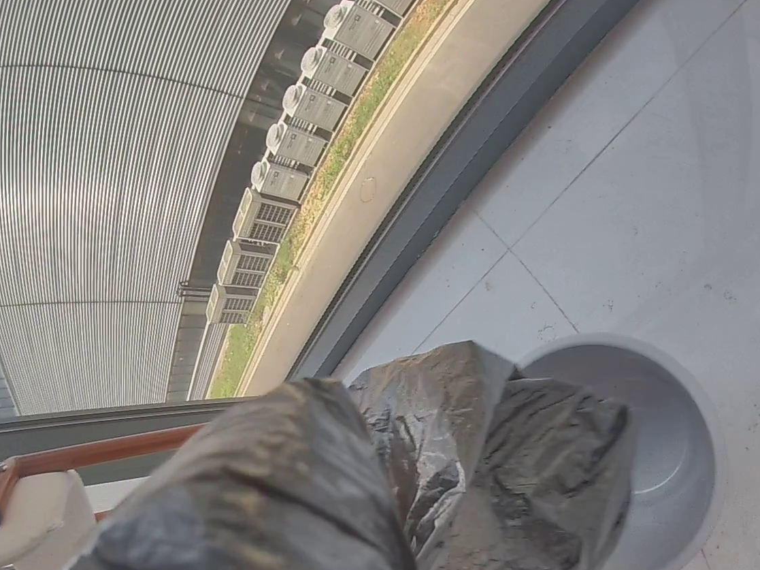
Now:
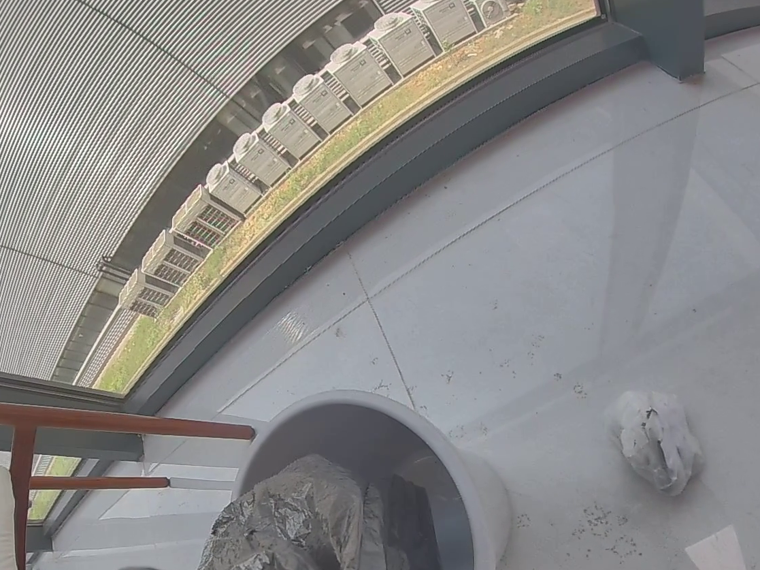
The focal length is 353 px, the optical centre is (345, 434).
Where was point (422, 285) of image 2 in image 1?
[560, 225]
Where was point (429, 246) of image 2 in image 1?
[554, 187]
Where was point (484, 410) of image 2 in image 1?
[650, 331]
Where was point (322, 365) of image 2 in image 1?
[481, 321]
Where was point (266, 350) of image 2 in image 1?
[416, 320]
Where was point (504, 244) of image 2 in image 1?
[625, 171]
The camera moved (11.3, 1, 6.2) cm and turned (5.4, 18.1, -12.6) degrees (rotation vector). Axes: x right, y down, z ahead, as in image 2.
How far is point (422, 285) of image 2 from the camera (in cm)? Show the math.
Same point in image 1: (560, 225)
Lens distortion: too large to triangulate
Estimated depth ≈ 48.7 cm
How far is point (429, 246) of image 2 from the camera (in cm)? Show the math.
Same point in image 1: (554, 187)
Lens distortion: too large to triangulate
Estimated depth ≈ 48.6 cm
